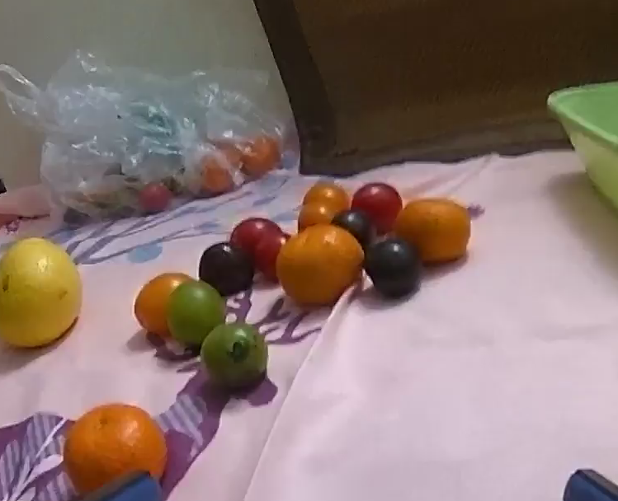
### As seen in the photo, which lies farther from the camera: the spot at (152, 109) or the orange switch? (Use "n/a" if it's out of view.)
n/a

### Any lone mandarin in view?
Yep

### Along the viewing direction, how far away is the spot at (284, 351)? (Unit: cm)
26.4 centimeters

